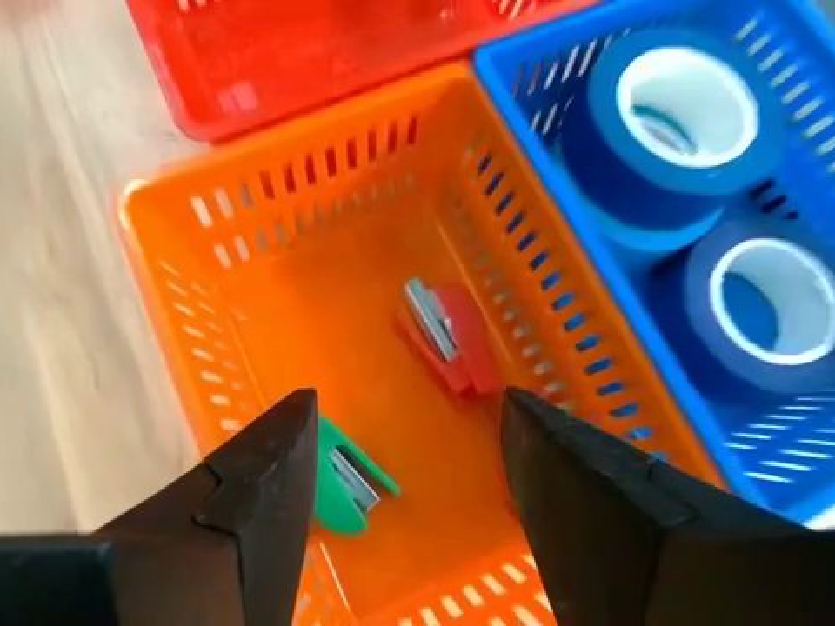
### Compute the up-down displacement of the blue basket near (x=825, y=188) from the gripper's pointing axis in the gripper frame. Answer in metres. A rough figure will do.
0.03 up

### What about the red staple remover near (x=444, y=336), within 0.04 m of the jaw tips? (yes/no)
no

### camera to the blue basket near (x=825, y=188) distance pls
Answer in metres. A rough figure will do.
0.19

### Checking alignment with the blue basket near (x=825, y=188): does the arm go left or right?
right

